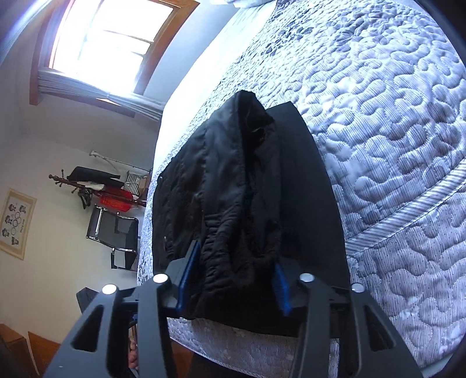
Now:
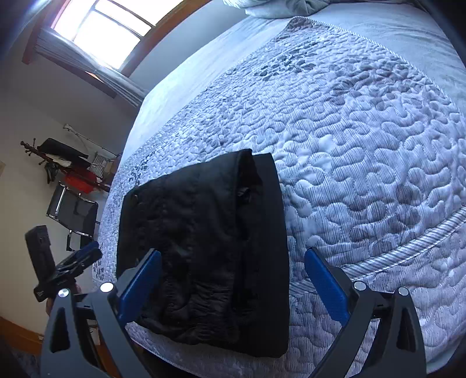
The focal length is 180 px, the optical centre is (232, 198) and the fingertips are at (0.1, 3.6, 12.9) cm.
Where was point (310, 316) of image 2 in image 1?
[375, 278]
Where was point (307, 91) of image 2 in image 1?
[313, 50]
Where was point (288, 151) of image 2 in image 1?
[311, 103]
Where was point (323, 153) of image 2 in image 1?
[346, 94]
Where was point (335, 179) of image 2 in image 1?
[365, 114]
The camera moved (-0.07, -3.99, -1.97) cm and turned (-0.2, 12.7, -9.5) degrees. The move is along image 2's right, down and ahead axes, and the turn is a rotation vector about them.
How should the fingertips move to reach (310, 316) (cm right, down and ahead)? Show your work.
Same point in image 1: (375, 278)
Lens distortion: too large to triangulate
Depth by eye ≈ 14.0 cm
Right of the camera ≈ 7.9 cm
Down from the camera ≈ 12.0 cm
Offset = (right, down, depth) − fingertips = (7.9, 12.0, 14.0) − (0.1, 3.6, 12.9) = (7.8, 8.4, 1.1) cm
Between the fingers? no
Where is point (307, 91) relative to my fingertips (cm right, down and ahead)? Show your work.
Same point in image 1: (313, 50)
Lens distortion: too large to triangulate
Depth by eye ≈ 23.0 cm
Right of the camera ≈ 12.0 cm
Down from the camera ≈ -17.1 cm
Offset = (right, down, depth) − fingertips = (12.0, -17.1, 23.0) − (0.1, 3.6, 12.9) = (11.9, -20.7, 10.1) cm
Between the fingers? no
